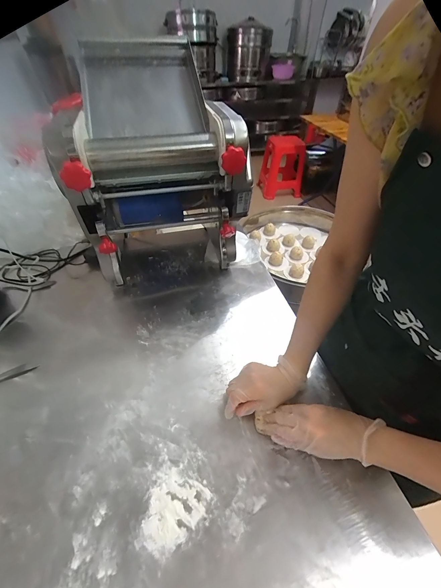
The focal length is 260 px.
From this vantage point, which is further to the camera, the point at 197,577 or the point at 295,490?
the point at 295,490

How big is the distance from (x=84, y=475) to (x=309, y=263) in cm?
94.3

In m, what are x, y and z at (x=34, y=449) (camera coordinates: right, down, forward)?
(-0.300, 0.250, 0.416)

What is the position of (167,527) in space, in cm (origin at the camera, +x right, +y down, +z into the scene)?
(-7.3, 32.3, 35.6)

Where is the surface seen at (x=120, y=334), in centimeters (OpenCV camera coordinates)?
(-23.8, 9.7, 61.5)

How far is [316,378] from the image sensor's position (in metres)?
0.515

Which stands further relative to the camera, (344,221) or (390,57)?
(344,221)

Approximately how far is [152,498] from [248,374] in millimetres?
230

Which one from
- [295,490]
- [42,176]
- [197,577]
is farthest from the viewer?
[42,176]

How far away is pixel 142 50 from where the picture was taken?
0.588 meters

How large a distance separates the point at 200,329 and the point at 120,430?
246 millimetres

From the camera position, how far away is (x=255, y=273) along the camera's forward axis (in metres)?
0.733

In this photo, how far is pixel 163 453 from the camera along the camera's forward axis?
419 mm

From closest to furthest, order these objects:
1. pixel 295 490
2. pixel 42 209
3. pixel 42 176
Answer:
1. pixel 295 490
2. pixel 42 209
3. pixel 42 176

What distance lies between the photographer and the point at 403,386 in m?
0.351

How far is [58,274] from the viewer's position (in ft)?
2.343

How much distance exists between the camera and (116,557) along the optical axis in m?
0.337

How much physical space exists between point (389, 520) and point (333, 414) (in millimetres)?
159

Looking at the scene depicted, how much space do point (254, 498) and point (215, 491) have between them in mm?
58

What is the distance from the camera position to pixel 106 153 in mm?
469

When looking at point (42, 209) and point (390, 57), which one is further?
point (42, 209)

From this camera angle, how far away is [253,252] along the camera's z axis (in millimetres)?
768

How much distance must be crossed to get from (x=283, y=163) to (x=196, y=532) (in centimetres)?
264.6
